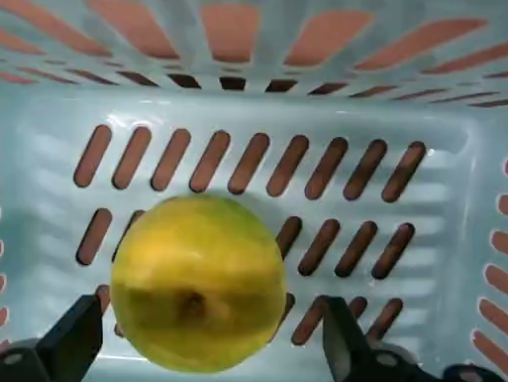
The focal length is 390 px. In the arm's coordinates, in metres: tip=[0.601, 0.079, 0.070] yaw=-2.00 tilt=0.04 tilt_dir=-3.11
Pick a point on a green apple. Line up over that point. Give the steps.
Green apple: pixel (198, 284)
Spot straight below the gripper: (215, 299)
Gap right in the picture ~ -0.007 m
Gap up in the picture ~ 0.007 m
Picture right, in the arm's axes = (cos(yaw), sin(yaw)) = (cos(-2.00), sin(-2.00)) = (-0.416, -0.909)
Picture up, in the arm's axes = (-sin(yaw), cos(yaw)) = (0.909, -0.416)
Move = gap right * picture right + gap up * picture up = -0.007 * (-0.416, -0.909) + 0.007 * (0.909, -0.416) = (0.009, 0.003) m
New position = tip + move = (0.601, 0.079) + (0.009, 0.003) = (0.610, 0.082) m
Length of the move = sqrt(0.009**2 + 0.003**2) = 0.009 m
Lined up to begin with (within 0.02 m)? 0.009 < 0.02, so yes
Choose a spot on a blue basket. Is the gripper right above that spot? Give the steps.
Blue basket: pixel (471, 149)
Spot straight below the gripper: (215, 299)
Gap right in the picture ~ 0.138 m
Gap up in the picture ~ 0.057 m
Picture right, in the arm's axes = (cos(yaw), sin(yaw)) = (cos(-2.00), sin(-2.00)) = (-0.416, -0.909)
Picture up, in the arm's axes = (-sin(yaw), cos(yaw)) = (0.909, -0.416)
Move = gap right * picture right + gap up * picture up = 0.138 * (-0.416, -0.909) + 0.057 * (0.909, -0.416) = (-0.006, -0.149) m
New position = tip + move = (0.601, 0.079) + (-0.006, -0.149) = (0.595, -0.070) m
Length of the move = sqrt((-0.006)**2 + (-0.149)**2) = 0.149 m
Lined up (within 0.02 m)? 0.149 >= 0.02, so no
